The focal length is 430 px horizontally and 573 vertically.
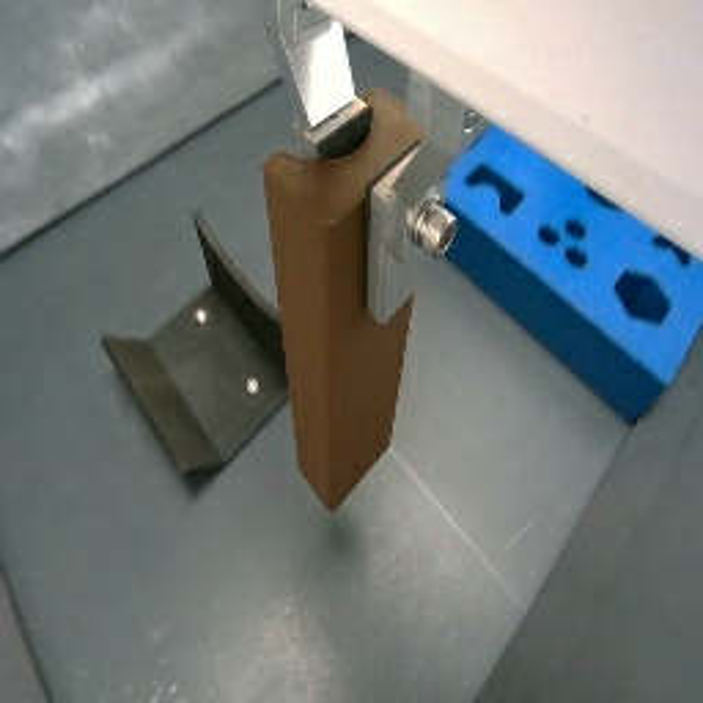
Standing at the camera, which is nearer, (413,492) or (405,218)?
(405,218)

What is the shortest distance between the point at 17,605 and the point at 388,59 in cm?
59.4

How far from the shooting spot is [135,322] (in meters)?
0.39

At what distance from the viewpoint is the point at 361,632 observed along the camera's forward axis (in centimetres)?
28.5

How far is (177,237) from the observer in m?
0.44

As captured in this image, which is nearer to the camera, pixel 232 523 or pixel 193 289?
pixel 232 523

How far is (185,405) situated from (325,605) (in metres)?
0.16

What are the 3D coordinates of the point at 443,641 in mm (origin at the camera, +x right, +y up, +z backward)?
(66, -144, -282)

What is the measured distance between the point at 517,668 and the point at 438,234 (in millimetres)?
235

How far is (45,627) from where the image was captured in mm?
285

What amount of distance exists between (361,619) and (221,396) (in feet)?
0.55

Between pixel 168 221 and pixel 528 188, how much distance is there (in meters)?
0.36

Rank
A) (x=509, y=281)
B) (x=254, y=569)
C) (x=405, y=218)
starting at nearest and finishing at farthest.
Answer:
(x=405, y=218)
(x=254, y=569)
(x=509, y=281)

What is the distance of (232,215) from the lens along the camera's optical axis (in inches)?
17.82

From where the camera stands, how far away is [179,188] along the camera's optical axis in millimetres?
470

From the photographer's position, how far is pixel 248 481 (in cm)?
32.9

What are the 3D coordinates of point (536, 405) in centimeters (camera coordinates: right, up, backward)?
(16.2, -3.4, -35.7)

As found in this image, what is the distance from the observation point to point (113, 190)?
18.48 inches

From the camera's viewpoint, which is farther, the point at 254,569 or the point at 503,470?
the point at 503,470

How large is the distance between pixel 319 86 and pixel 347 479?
147 millimetres

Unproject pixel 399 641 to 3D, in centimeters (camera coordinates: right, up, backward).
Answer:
(3.7, -14.4, -28.2)

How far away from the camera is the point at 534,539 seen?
12.20 inches

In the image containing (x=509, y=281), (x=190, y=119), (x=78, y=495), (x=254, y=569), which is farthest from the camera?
(x=190, y=119)
